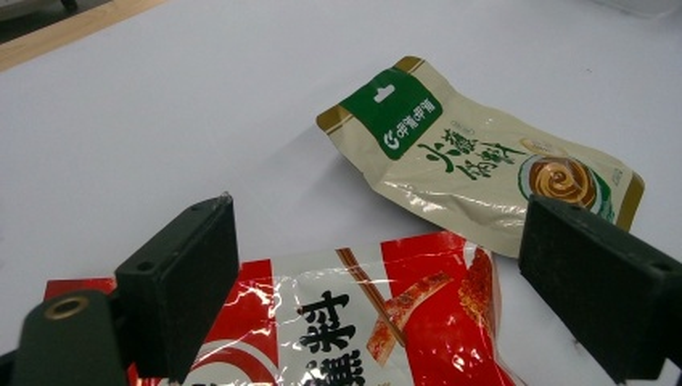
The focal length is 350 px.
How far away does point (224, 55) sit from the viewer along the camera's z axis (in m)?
0.30

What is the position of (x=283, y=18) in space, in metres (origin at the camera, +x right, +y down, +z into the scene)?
(-0.054, -0.164, 0.327)

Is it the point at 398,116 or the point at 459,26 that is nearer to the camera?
the point at 398,116

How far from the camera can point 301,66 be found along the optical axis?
0.940 feet

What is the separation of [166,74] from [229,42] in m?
0.06

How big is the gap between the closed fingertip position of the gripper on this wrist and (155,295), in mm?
68

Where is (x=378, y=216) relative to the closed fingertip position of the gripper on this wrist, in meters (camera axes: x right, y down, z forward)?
(0.013, 0.006, 0.095)

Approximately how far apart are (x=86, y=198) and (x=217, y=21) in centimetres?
20.2

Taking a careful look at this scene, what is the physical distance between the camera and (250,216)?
0.21 meters

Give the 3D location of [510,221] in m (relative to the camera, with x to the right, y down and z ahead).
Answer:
(0.085, 0.014, 0.174)

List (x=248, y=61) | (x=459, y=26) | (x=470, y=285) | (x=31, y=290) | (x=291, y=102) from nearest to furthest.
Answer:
(x=470, y=285) → (x=31, y=290) → (x=291, y=102) → (x=248, y=61) → (x=459, y=26)

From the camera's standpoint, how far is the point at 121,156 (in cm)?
23.5

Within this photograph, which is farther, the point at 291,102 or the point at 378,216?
the point at 291,102

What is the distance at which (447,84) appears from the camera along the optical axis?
0.859ft

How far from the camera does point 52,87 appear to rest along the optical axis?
27.6 cm

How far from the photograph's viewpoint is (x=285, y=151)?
0.775 ft

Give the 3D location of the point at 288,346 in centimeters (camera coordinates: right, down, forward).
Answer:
(-2.4, 7.1, 16.1)

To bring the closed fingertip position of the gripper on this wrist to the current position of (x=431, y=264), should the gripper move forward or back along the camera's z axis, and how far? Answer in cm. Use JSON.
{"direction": "forward", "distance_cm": 5.8}

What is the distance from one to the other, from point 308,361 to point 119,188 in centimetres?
16.2

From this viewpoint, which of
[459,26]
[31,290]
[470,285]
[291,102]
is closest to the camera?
[470,285]

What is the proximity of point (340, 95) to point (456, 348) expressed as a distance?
0.19 metres

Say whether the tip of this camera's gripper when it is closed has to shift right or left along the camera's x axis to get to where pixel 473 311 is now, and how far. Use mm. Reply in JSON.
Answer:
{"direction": "right", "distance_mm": 48}

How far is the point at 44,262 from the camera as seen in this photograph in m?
0.19

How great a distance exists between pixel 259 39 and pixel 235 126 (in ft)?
0.35

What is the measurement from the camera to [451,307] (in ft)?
0.51

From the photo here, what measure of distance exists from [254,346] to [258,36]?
261 mm

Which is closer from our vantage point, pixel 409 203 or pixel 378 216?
pixel 409 203
